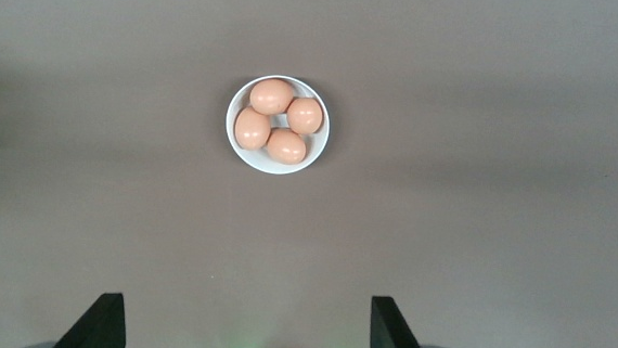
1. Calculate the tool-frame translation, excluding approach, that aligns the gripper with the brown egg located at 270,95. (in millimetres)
4 mm right and 87 mm up.
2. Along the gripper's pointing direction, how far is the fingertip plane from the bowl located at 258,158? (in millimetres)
Approximately 353 mm.
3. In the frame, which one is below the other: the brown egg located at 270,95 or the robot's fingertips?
The robot's fingertips.
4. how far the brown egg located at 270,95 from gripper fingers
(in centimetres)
Approximately 33.2 cm.
